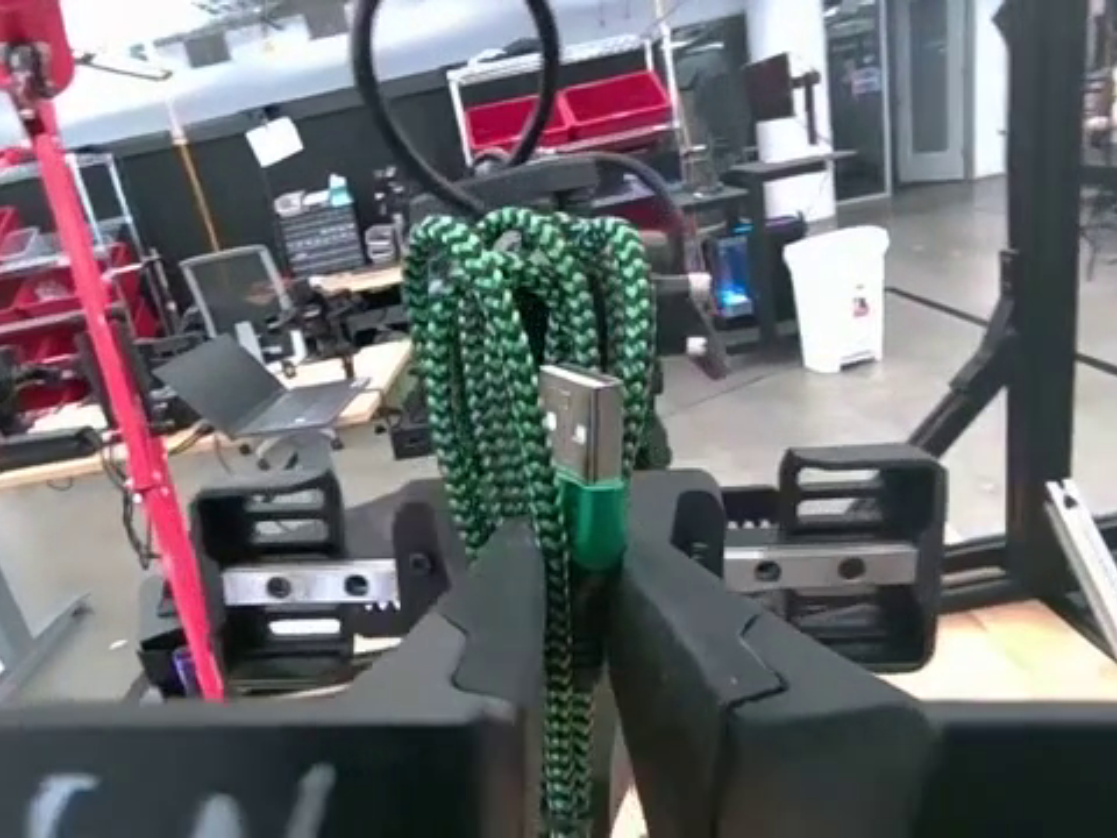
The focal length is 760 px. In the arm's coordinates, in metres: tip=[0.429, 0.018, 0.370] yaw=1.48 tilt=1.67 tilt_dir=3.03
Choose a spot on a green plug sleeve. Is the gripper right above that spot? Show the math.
Green plug sleeve: at (587, 517)
Going straight down, the gripper lands at: (578, 557)
Error right in the image: about 0.002 m
Error up in the image: about -0.013 m, after correcting for the viewing angle (in raw pixels, the point is above the landing spot)
Image right, in the arm's axes = (cos(yaw), sin(yaw)) = (cos(1.48), sin(1.48)) = (0.091, 0.996)
Image up, in the arm's axes = (-sin(yaw), cos(yaw)) = (-0.996, 0.091)
Move = error right * image right + error up * image up = 0.002 * (0.091, 0.996) + (-0.013) * (-0.996, 0.091) = (0.013, 0.001) m
Goal = tip + move = (0.429, 0.018) + (0.013, 0.001) = (0.442, 0.019) m
Distance to move = sqrt(0.013^2 + 0.001^2) = 0.013 m
Lined up (within 0.02 m)? 0.013 < 0.02, so yes
